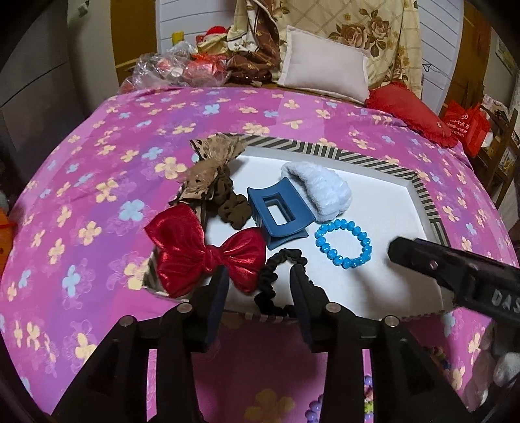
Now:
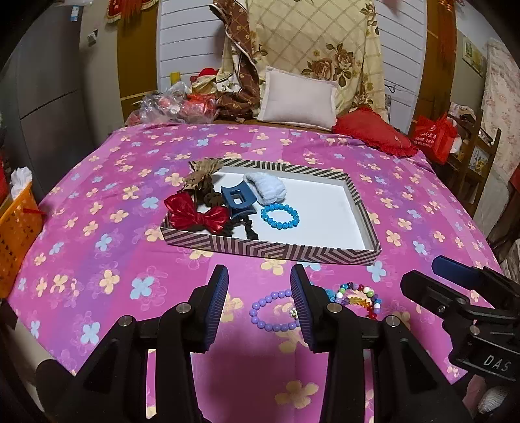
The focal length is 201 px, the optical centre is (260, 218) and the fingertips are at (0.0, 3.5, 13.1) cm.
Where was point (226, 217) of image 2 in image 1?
[260, 252]
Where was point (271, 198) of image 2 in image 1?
[332, 212]
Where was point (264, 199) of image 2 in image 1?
[321, 214]
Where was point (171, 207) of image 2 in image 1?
[160, 241]
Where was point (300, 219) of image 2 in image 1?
[372, 247]
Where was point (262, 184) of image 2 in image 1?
[317, 186]
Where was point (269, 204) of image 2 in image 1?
[328, 221]
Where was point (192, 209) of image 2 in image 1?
[198, 239]
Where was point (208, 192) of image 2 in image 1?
[225, 200]
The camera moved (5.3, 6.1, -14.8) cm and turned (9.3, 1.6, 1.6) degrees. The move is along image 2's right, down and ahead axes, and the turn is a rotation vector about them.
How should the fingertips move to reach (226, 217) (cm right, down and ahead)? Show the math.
In image 1: (260, 252)
Lens distortion: small
Corrected for the turn = (260, 252) rotated by (-9.3, -1.6, -1.6) degrees = (256, 287)
Parallax in y = 287 − 217 = 70 px
Pixels from centre = 287 − 218 = 69 px
Depth = (focal length × move down − pixels from centre × move ahead) / parallax = (201 × 6.1 − 69 × (-14.8)) / 70 = (1226.1 − (-1021.2)) / 70 = 2247.3 / 70 = 32.1 cm
Right of the camera ≈ -5.5 cm
Down from the camera ≈ -0.3 cm
From the fingertips = (right, down, depth) − fingertips = (-5.5, -0.3, 32.1) − (0.0, 3.5, 13.1) = (-5.5, -3.8, 19.0) cm
Would the fingertips close on that exact spot? no
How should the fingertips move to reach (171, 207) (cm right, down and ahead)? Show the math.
In image 1: (160, 241)
Lens distortion: small
Corrected for the turn = (160, 241) rotated by (-9.3, -1.6, -1.6) degrees = (150, 279)
Parallax in y = 279 − 207 = 72 px
Pixels from centre = 279 − 218 = 61 px
Depth = (focal length × move down − pixels from centre × move ahead) / parallax = (201 × 6.1 − 61 × (-14.8)) / 72 = (1226.1 − (-902.8)) / 72 = 2128.9 / 72 = 29.6 cm
Right of the camera ≈ -14.2 cm
Down from the camera ≈ -1.8 cm
From the fingertips = (right, down, depth) − fingertips = (-14.2, -1.8, 29.6) − (0.0, 3.5, 13.1) = (-14.2, -5.3, 16.5) cm
Would the fingertips close on that exact spot? no
